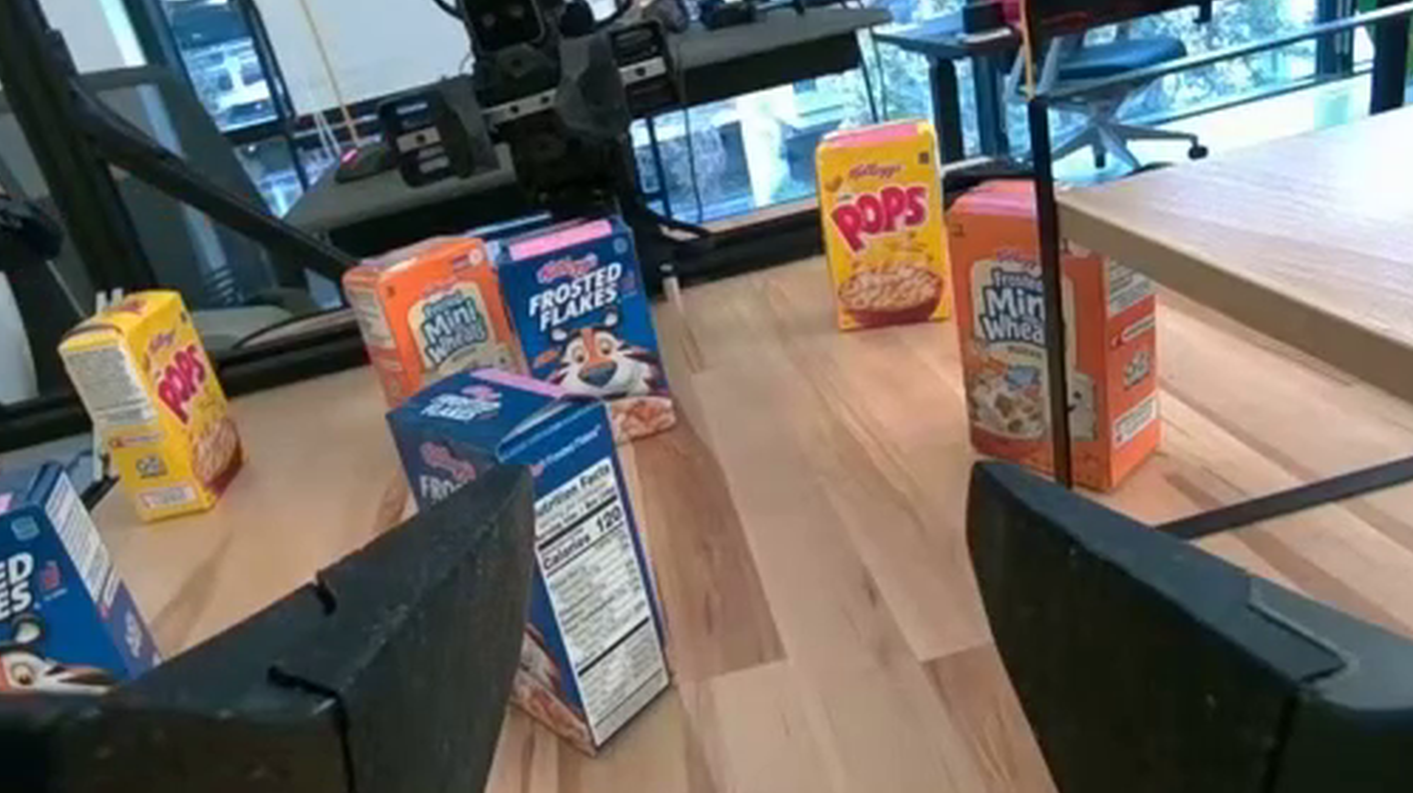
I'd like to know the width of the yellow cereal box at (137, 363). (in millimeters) 76
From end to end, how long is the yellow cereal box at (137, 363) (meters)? 0.131
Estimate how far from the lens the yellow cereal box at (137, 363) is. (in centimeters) 52.8
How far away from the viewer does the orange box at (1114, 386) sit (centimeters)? 37.4
